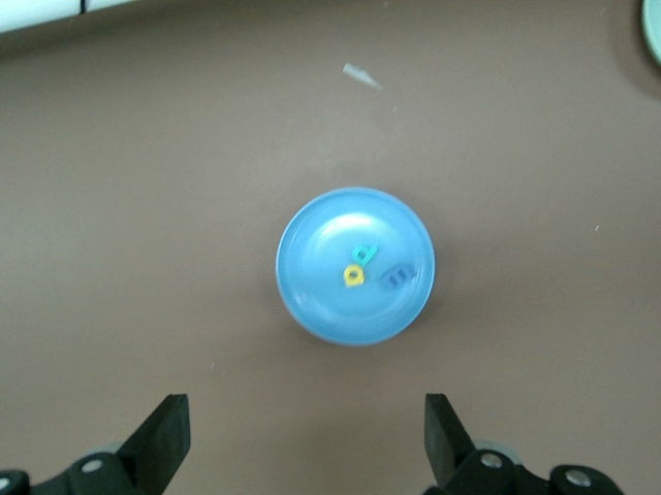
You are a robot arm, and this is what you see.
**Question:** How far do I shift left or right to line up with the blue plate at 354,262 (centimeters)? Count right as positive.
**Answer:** +3.7

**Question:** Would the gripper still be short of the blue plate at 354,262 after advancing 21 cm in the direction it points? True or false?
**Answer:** true

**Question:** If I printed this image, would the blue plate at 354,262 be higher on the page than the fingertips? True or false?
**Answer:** true

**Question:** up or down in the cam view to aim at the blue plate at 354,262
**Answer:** up

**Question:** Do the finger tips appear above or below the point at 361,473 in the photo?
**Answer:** above

